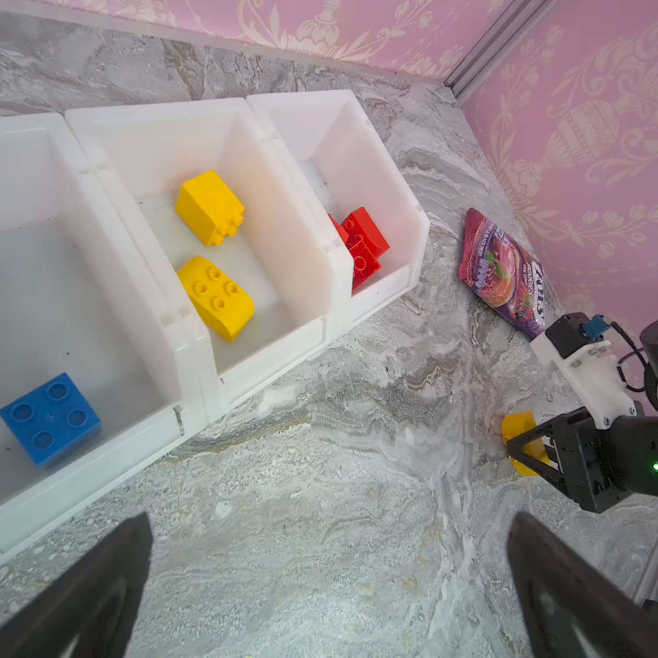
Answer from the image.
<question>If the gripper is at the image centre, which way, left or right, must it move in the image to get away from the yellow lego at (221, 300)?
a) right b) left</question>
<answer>a</answer>
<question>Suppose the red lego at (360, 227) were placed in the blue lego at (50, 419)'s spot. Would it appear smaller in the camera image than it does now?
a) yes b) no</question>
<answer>b</answer>
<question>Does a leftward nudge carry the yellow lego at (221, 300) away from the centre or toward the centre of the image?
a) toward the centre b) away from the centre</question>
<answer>b</answer>
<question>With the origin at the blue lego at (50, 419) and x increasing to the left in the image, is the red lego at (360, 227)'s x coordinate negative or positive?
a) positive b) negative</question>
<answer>b</answer>
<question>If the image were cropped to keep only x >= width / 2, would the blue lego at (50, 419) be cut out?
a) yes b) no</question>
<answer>a</answer>
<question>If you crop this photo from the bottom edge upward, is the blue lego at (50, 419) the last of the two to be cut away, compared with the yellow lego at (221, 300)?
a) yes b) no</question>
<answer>b</answer>
